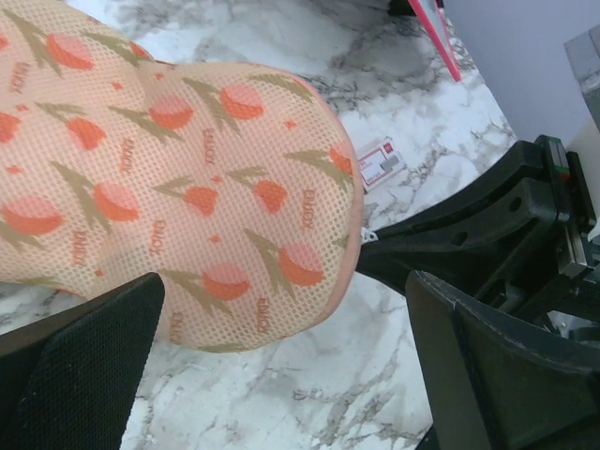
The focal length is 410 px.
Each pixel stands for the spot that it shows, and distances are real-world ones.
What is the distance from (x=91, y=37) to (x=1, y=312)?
18.5 centimetres

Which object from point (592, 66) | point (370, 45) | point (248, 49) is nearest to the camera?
point (592, 66)

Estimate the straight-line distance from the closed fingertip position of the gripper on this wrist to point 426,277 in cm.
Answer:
5.0

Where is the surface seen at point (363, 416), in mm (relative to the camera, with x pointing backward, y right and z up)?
(-362, 57, -173)

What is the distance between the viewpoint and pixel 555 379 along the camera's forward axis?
6.3 cm

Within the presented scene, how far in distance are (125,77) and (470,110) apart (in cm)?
44.4

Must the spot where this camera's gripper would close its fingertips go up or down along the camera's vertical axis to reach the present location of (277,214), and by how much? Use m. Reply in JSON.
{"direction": "up", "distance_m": 0.027}

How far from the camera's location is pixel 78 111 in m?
0.25

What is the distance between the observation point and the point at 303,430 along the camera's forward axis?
13.06 inches

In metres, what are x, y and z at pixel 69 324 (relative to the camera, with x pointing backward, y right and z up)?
(-0.093, -0.053, -0.023)

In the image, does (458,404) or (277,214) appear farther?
(277,214)

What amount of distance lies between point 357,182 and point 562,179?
0.10 metres

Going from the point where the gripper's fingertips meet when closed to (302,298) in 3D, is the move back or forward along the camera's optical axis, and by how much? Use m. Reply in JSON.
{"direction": "forward", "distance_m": 0.080}

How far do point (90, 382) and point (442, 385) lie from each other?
0.307ft

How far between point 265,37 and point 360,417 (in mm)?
371

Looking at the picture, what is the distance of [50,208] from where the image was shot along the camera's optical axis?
0.755ft

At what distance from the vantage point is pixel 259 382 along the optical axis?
323 millimetres

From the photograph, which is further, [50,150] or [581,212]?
[50,150]

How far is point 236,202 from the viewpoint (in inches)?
9.39

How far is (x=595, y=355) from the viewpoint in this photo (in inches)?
2.84

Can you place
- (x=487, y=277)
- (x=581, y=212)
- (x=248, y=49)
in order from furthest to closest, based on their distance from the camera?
(x=248, y=49)
(x=487, y=277)
(x=581, y=212)

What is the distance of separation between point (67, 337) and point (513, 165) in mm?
195

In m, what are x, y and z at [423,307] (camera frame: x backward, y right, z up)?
(-0.131, 0.040, -0.027)

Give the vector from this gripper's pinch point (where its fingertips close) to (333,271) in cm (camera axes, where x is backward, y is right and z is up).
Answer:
(-7.9, 2.5, -0.6)

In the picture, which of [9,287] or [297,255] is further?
[9,287]

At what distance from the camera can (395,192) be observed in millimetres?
440

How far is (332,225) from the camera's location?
23.0cm
